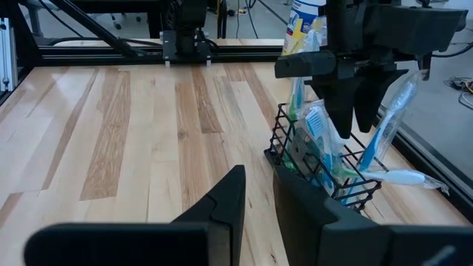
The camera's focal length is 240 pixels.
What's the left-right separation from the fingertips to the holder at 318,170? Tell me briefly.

Probably 85 mm to the right.

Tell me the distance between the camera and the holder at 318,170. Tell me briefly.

Around 282 mm.

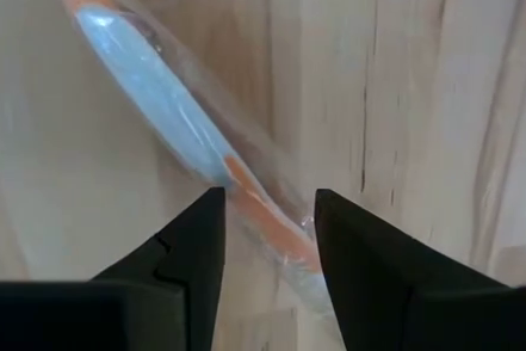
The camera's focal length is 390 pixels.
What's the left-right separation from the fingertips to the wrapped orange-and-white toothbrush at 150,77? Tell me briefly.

Probably 32 mm to the left.

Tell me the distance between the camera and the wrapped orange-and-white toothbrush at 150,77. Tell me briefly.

Around 101 mm.

